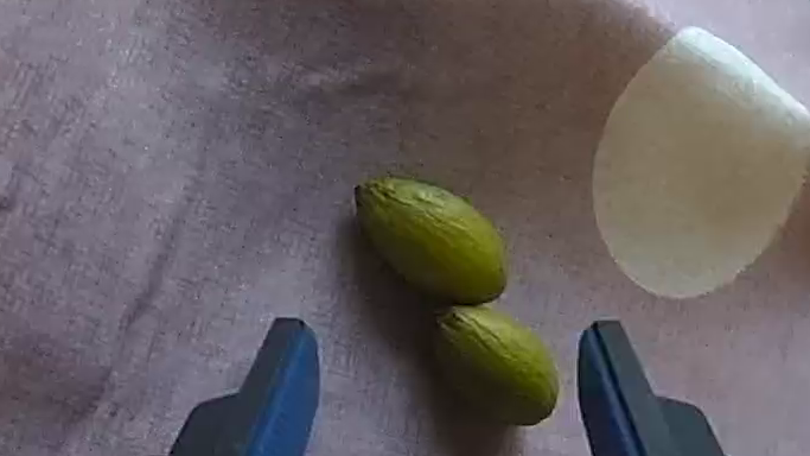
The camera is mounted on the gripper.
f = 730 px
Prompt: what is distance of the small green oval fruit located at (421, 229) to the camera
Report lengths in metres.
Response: 0.129 m

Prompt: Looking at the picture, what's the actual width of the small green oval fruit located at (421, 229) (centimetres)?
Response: 1.8 cm

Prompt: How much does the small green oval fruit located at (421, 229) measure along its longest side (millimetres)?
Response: 32 mm

